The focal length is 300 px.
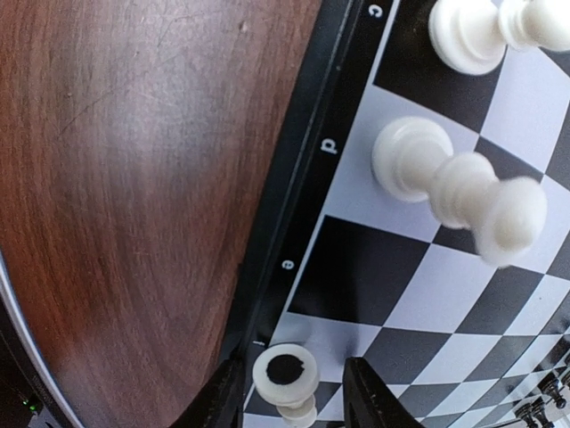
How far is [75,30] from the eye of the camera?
6.1 centimetres

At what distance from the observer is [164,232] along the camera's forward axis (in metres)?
0.088

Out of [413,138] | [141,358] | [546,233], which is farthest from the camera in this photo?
[141,358]

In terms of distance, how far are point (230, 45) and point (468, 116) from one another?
0.062 m

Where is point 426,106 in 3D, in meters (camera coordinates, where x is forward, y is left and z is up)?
(0.061, -0.031, 0.024)

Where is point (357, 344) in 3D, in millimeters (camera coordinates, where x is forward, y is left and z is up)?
(90, -22, -43)

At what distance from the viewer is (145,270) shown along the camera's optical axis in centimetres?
9.4

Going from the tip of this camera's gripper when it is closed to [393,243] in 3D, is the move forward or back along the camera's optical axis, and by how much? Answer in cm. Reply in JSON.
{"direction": "back", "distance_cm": 1.7}

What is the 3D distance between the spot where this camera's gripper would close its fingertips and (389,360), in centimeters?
3.4

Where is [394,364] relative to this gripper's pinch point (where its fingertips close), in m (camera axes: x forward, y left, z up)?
(0.005, -0.037, -0.001)

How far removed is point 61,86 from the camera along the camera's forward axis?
0.067 meters

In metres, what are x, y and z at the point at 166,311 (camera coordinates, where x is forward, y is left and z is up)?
(0.102, 0.045, -0.037)

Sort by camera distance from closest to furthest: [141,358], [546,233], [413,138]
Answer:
[413,138], [546,233], [141,358]

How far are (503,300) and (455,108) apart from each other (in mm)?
75

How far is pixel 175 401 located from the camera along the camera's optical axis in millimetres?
128

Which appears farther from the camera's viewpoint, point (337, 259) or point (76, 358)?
point (76, 358)

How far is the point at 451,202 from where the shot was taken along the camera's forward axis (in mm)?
41

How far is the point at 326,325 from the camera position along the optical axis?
0.086 metres

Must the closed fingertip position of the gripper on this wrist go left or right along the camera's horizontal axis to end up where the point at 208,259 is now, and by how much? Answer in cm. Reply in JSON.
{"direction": "left", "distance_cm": 2.7}

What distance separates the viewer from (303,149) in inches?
2.54

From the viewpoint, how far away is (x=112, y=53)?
0.066m

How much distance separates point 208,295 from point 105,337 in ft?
0.193

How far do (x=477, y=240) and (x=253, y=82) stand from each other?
0.063 metres

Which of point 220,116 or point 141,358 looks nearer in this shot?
point 220,116

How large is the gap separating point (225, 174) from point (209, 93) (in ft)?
0.075

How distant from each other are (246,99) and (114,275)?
7.5 cm
